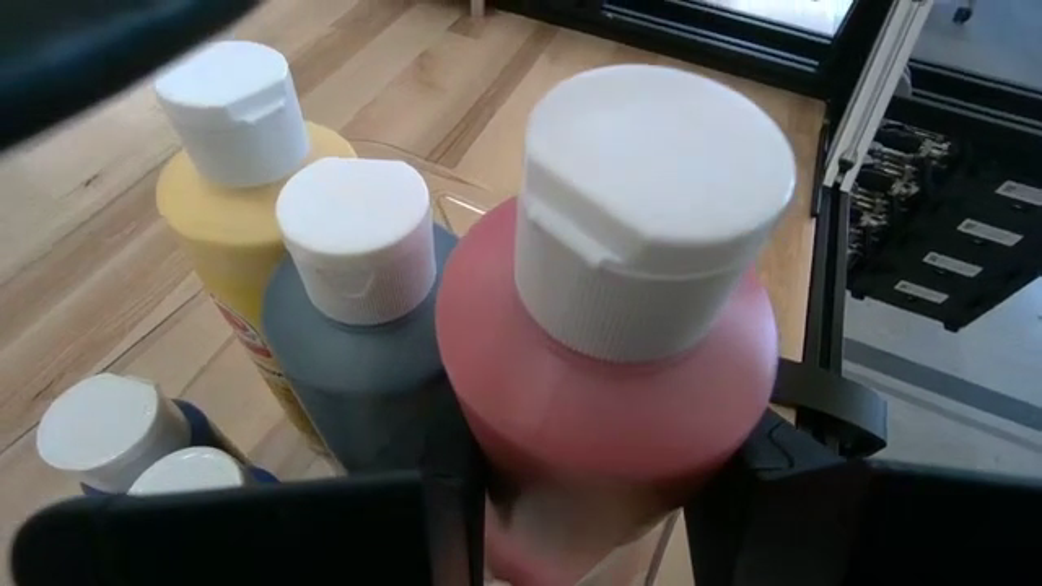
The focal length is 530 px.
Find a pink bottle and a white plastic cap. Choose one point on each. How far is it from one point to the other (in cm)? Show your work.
Pink bottle: at (609, 334), depth ≈ 6.1 cm
White plastic cap: at (352, 209), depth ≈ 9.6 cm
Difference in the image plane ≈ 4.6 cm
Depth difference = 9.6 − 6.1 = 3.5 cm
Total distance = √(difference in the image plane² + depth difference²) = √(4.6² + 3.5²) = 5.8 cm
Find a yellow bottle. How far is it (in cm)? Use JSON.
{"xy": [225, 91], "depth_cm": 10.9}
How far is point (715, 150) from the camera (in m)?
0.056
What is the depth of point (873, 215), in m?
0.512
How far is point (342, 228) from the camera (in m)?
0.093
